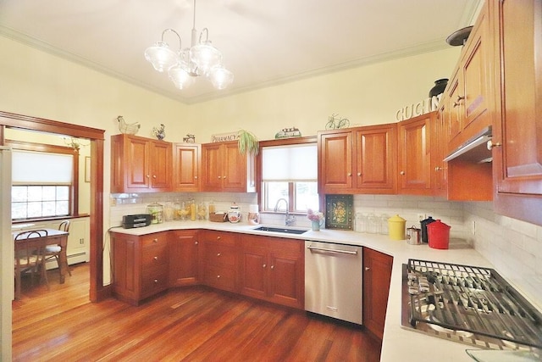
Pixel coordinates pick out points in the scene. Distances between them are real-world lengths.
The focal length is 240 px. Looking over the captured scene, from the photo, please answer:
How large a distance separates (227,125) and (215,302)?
2.68 metres

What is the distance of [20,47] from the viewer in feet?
8.39

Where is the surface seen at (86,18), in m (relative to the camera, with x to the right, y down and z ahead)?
(-1.72, -1.52, 2.25)

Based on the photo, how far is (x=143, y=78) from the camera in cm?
352

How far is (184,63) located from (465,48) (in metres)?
2.00

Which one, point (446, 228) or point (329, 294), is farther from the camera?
point (329, 294)

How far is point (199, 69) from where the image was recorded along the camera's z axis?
2090 mm

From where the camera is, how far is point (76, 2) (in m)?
2.06

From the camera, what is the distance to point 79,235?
15.6ft

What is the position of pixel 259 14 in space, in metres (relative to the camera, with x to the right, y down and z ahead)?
(-0.10, -1.51, 2.20)

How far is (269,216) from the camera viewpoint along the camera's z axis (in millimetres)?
3688

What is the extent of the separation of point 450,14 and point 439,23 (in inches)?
4.8

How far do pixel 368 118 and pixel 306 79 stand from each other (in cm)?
106

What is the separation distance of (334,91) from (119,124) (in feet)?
9.89

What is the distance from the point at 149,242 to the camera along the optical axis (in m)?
3.12

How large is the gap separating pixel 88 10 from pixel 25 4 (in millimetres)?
503

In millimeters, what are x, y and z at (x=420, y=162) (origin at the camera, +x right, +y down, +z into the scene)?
(1457, -182, 2352)

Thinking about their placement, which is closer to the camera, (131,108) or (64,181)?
(131,108)

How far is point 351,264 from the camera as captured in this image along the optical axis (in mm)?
2484

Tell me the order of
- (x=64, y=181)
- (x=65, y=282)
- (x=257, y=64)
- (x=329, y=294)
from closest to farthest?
(x=329, y=294), (x=257, y=64), (x=65, y=282), (x=64, y=181)

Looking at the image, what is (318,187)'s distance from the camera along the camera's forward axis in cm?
298

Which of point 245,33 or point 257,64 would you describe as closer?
point 245,33

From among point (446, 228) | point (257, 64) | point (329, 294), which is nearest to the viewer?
point (446, 228)
